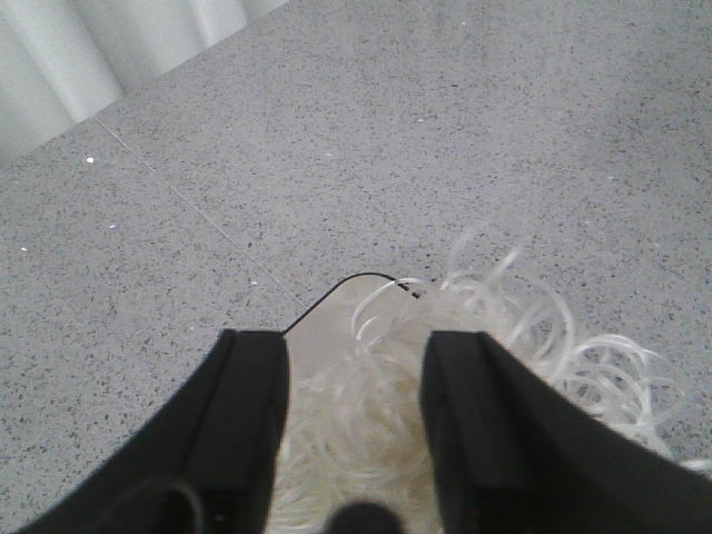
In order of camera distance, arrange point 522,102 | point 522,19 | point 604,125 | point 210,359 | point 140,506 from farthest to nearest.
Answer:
1. point 522,19
2. point 522,102
3. point 604,125
4. point 210,359
5. point 140,506

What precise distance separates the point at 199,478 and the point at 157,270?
10.82 inches

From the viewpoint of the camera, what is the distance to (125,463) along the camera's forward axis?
7.3 centimetres

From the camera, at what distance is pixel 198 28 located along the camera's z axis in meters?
0.481

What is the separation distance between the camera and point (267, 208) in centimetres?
34.9

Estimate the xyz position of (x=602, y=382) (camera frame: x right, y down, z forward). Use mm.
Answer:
(111, 63, 249)

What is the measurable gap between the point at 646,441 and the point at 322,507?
13.9cm

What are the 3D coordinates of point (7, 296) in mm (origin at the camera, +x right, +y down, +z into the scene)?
(-210, 33, 331)

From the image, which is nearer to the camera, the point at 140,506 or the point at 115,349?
the point at 140,506

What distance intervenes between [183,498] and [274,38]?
0.469 m

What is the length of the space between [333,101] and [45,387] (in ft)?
0.868

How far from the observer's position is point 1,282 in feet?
1.113

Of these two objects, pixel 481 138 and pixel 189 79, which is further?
pixel 189 79

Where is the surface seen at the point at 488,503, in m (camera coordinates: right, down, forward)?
(0.018, 0.036, 0.076)

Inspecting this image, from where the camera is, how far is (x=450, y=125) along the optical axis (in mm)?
377

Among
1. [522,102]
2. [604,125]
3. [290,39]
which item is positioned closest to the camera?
[604,125]

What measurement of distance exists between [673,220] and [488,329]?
0.129 m

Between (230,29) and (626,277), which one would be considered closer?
(626,277)

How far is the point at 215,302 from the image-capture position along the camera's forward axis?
1.008 feet

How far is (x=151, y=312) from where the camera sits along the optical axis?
309mm

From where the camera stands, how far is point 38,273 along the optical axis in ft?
1.115

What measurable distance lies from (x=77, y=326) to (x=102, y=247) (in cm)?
5.8

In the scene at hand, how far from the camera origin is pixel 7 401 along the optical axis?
285mm
